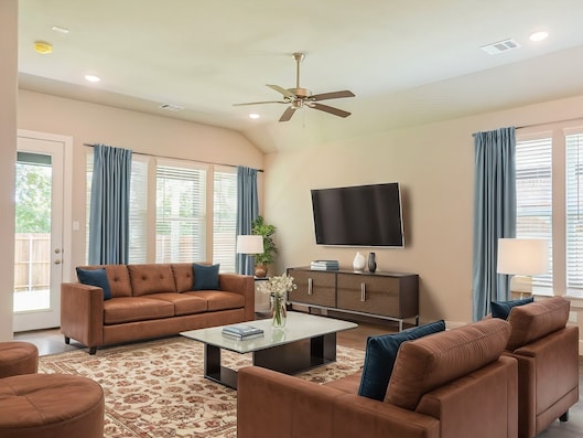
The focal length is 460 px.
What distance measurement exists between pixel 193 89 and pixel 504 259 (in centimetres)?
419

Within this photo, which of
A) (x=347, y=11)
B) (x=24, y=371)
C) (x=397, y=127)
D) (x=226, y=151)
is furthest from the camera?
(x=226, y=151)

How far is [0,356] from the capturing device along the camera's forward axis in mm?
2901

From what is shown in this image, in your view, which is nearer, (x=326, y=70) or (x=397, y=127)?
(x=326, y=70)

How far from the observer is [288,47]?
14.6 feet

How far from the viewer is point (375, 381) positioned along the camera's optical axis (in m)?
1.96

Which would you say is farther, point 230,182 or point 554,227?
point 230,182

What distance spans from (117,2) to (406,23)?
7.65 feet

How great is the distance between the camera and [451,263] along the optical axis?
5.85 meters

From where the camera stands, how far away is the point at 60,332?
5847 mm

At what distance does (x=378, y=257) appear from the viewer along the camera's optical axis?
669cm

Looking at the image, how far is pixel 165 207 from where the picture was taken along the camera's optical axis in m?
7.26

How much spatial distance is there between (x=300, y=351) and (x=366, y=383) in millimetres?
2490

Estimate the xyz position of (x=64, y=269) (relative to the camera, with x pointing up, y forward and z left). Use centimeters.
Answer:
(-67, 618, 297)

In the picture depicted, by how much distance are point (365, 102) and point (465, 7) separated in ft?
8.72

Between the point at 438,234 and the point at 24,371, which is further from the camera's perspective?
the point at 438,234

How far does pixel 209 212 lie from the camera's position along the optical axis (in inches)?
306

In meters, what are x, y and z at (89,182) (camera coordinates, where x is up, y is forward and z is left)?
(0.49, 6.40, 2.74)

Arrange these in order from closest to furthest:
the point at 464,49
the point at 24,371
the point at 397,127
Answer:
1. the point at 24,371
2. the point at 464,49
3. the point at 397,127

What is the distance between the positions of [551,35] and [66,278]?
6181 millimetres

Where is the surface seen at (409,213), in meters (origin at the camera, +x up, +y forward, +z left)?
(0.08, 6.34, -1.63)

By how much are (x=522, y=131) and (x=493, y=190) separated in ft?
2.46

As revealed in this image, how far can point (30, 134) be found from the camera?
19.5 ft
